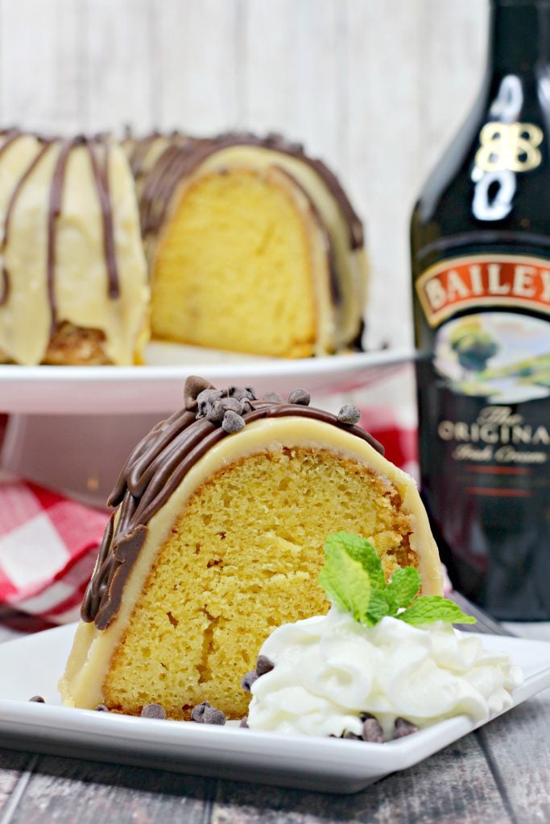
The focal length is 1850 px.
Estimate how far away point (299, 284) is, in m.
0.735
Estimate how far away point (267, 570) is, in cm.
51.0
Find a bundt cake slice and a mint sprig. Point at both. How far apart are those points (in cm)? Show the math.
Bundt cake slice: pixel (229, 546), depth ≈ 50.3 cm
Mint sprig: pixel (373, 590), depth ≈ 47.3 cm
Offset in the image plane ≈ 3.9 cm
Depth offset = 50.3 - 47.3 = 3.0 cm
Straight-line distance = √(offset in the image plane² + depth offset²) = √(3.9² + 3.0²) = 4.9 cm
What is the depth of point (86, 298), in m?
0.667
